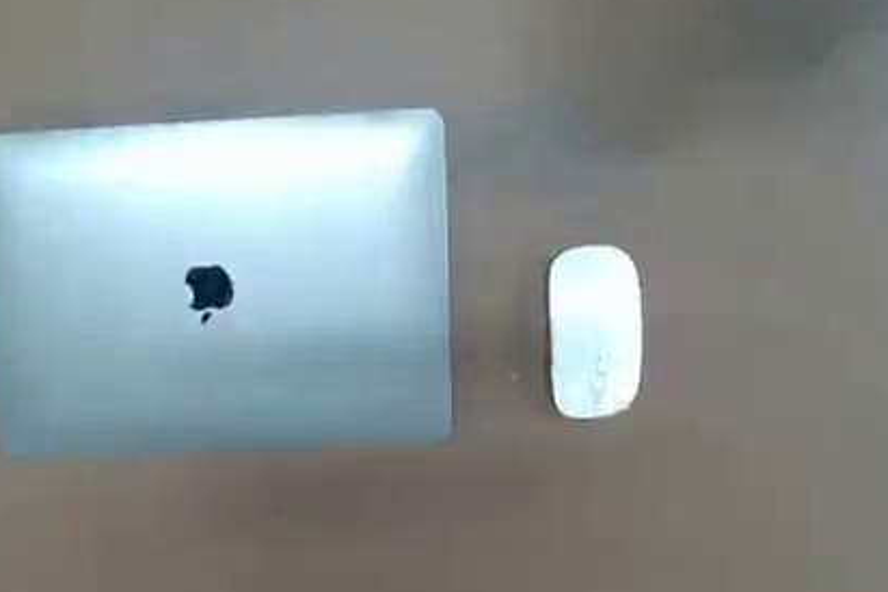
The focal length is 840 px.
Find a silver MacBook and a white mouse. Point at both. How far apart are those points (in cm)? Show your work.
Silver MacBook: at (199, 286), depth ≈ 53.8 cm
White mouse: at (593, 279), depth ≈ 53.0 cm
Gap in the image plane ≈ 25.1 cm
Depth gap = 53.8 − 53.0 = 0.8 cm
Distance = √(gap in the image plane² + depth gap²) = √(25.1² + 0.8²) = 25.1 cm
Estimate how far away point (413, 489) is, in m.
0.575
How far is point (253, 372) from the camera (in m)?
0.551
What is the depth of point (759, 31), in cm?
50.6
